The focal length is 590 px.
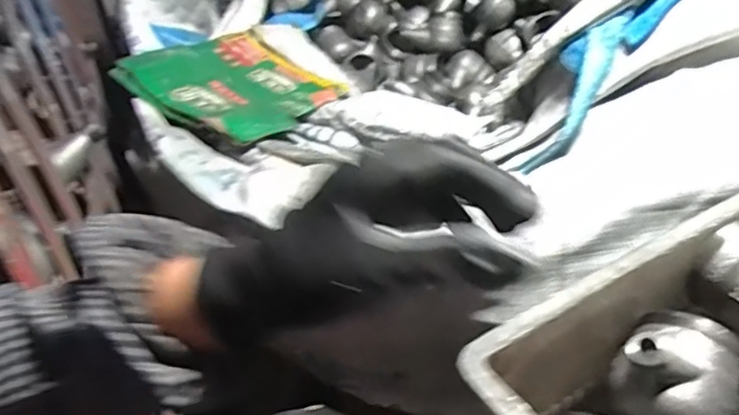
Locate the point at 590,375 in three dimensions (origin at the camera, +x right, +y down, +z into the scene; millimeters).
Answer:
(185, 141, 500)

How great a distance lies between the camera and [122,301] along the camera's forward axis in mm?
264

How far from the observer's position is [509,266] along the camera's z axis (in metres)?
0.243

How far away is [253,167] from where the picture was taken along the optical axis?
2.566 feet

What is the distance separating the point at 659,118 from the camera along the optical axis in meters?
0.703

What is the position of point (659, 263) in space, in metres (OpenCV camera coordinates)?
(0.219, 0.042, 0.448)

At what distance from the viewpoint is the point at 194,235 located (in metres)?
0.317

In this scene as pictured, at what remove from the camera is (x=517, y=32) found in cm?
115.6

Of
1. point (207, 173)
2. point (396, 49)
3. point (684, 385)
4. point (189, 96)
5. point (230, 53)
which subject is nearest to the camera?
point (684, 385)

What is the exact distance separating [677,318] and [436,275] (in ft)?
0.925

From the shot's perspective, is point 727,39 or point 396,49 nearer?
point 727,39

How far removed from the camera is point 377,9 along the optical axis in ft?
4.202

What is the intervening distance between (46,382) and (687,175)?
2.345 feet

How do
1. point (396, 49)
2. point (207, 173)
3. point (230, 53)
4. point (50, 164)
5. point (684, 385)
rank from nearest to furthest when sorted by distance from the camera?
point (684, 385), point (50, 164), point (207, 173), point (230, 53), point (396, 49)

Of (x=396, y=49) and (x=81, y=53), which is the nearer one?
(x=81, y=53)

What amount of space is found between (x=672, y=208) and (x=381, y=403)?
42.2 centimetres

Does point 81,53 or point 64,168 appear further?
point 81,53

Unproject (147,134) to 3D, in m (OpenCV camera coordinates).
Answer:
(-0.290, -0.096, 0.777)

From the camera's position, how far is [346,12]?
1328 millimetres

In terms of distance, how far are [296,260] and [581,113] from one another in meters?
0.506

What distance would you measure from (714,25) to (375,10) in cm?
77.9

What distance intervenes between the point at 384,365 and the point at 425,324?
0.102 metres

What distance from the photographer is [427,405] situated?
744 mm
